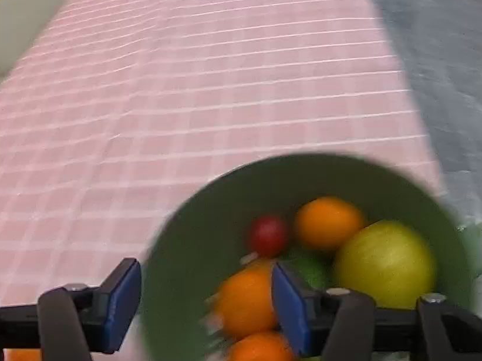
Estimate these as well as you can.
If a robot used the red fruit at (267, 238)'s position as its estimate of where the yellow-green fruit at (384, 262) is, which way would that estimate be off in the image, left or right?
left
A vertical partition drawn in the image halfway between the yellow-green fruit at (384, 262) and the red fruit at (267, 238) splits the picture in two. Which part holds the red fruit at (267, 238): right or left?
left
